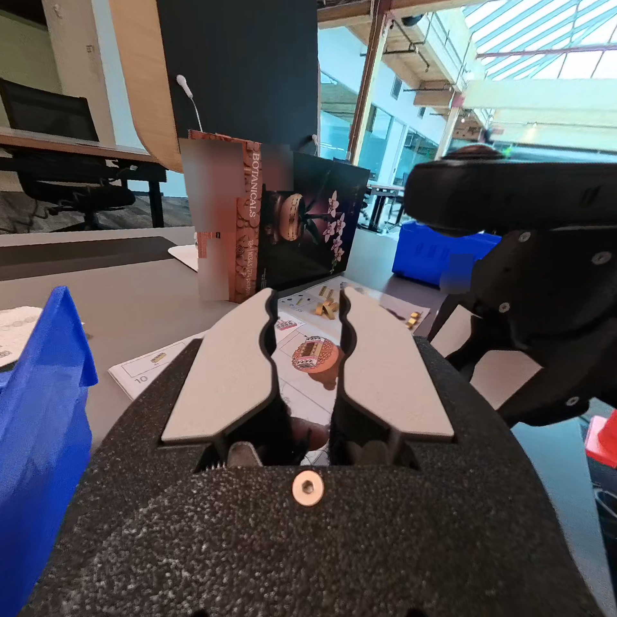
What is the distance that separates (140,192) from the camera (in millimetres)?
4017

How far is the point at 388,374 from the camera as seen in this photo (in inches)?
3.08

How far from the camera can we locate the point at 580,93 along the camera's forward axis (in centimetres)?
442.9

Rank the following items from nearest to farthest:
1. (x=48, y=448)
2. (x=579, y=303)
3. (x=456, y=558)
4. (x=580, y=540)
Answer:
(x=456, y=558), (x=48, y=448), (x=579, y=303), (x=580, y=540)

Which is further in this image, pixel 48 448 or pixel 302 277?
pixel 302 277

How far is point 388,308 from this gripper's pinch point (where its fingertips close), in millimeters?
300

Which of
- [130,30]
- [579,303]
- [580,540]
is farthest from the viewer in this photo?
[130,30]

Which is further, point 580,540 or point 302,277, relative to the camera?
point 302,277

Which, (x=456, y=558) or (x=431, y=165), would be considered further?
(x=431, y=165)

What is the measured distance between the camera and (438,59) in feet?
15.133

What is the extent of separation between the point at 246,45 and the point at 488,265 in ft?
1.469

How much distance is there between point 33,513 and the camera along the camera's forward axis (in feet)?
0.257

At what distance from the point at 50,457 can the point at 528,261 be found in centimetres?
23.1

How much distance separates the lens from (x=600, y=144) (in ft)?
15.187

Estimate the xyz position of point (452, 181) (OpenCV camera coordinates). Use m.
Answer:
(0.050, -0.044, 0.090)

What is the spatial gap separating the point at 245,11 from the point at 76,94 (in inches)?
209.95

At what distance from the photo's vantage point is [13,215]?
238.8 centimetres

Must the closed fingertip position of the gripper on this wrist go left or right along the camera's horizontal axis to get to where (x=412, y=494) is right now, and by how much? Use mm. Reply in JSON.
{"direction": "right", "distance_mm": 19}

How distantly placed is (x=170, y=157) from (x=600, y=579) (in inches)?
20.07

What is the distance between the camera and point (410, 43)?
14.457 feet

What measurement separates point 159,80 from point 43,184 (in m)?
1.937

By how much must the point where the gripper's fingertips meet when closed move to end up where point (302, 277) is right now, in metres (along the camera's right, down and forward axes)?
(-0.011, -0.044, 0.289)

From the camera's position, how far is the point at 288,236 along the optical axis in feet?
1.198

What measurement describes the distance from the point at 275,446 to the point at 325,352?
0.117 meters

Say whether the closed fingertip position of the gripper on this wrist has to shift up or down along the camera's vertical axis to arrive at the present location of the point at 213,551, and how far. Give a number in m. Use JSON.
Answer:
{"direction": "down", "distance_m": 0.049}

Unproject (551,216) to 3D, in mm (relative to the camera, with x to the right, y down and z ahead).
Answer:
(90, -34, 96)

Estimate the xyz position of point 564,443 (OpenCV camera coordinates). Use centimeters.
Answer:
(22.6, 11.9, 22.8)
